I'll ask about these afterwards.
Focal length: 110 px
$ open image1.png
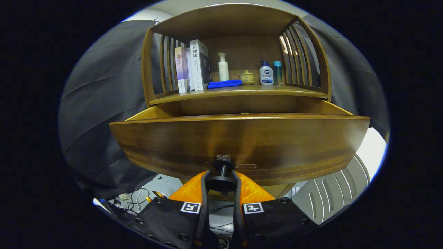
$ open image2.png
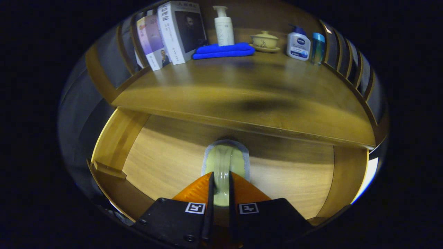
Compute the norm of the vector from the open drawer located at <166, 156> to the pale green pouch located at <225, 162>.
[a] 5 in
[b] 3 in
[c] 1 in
[a]

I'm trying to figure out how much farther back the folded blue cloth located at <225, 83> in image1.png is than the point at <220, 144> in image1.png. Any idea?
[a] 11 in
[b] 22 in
[a]

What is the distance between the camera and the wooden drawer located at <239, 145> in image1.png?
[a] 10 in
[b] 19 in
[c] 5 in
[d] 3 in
[c]

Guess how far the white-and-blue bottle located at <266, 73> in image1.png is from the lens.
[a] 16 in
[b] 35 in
[a]

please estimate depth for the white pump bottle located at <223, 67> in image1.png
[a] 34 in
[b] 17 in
[b]

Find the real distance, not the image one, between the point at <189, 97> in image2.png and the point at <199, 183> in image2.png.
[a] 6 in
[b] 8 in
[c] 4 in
[c]

